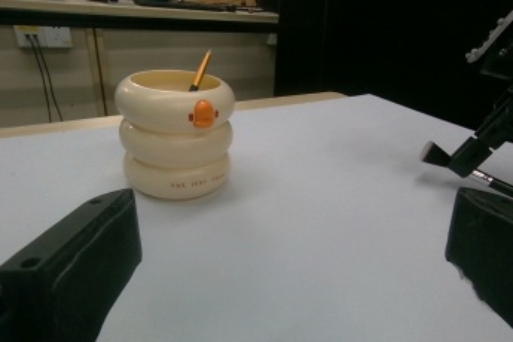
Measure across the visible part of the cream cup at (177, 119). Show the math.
True span ≈ 12.8 cm
Edge pixels: (171, 69), (188, 198)
Span in pixels = √((188 - 171)² + (198 - 69)²) = 130 px
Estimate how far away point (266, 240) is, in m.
0.261
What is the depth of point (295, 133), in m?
0.475
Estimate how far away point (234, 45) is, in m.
1.731
